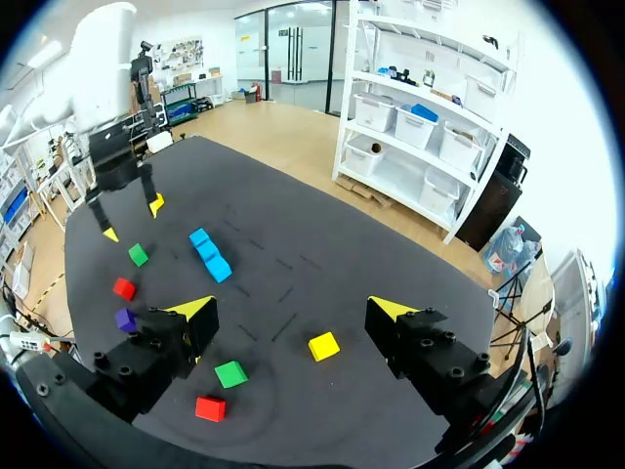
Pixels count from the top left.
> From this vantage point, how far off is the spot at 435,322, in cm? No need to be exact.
Approximately 6 centimeters.
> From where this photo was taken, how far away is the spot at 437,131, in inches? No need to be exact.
Depth: 47 inches.
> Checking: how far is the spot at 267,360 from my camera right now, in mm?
It's about 244 millimeters away.
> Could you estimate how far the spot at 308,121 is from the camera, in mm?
Close to 2830 millimeters.
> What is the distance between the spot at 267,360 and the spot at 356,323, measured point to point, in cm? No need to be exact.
Close to 14 centimeters.
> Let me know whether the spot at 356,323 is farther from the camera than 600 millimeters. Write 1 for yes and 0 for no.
0
